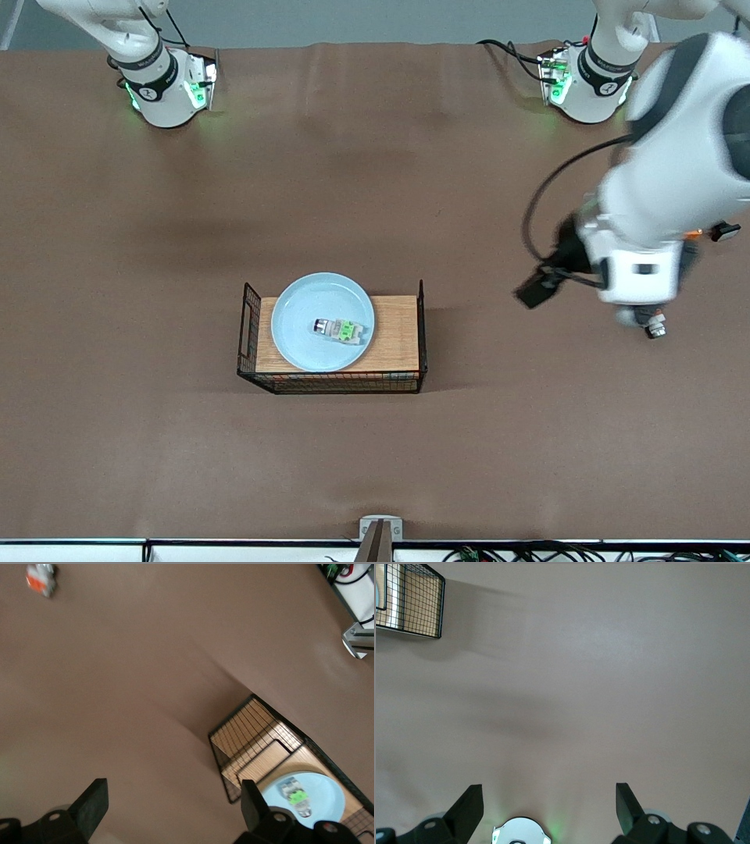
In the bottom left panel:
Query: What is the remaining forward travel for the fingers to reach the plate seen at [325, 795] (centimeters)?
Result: Approx. 27.8cm.
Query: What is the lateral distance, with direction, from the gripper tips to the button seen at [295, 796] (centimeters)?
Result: 21.6cm right.
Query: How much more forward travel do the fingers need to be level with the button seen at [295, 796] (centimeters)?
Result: Approx. 26.0cm.
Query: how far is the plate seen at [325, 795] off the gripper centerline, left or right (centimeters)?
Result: 28.5cm right.
